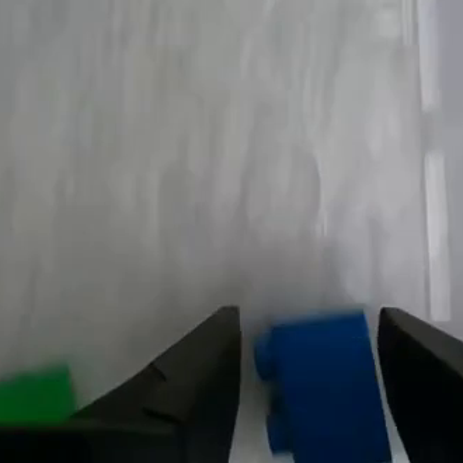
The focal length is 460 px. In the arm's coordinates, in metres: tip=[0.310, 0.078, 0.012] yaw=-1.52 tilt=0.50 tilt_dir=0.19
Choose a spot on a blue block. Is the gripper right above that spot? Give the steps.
Blue block: pixel (321, 393)
Where the gripper would land: (306, 329)
Offset right in the image ≈ 0.003 m
Offset up in the image ≈ -0.012 m
Image right, in the arm's axes = (cos(yaw), sin(yaw)) = (cos(-1.52), sin(-1.52)) = (0.051, -0.999)
Image up, in the arm's axes = (-sin(yaw), cos(yaw)) = (0.999, 0.051)
Move = offset right × image right + offset up × image up = 0.003 × (0.051, -0.999) + (-0.012) × (0.999, 0.051) = (-0.012, -0.004) m
New position = tip + move = (0.310, 0.078) + (-0.012, -0.004) = (0.298, 0.074) m
Distance to move = √((-0.012)² + (-0.004)²) = 0.013 m
Lined up (within 0.02 m)? 0.013 < 0.02, so yes
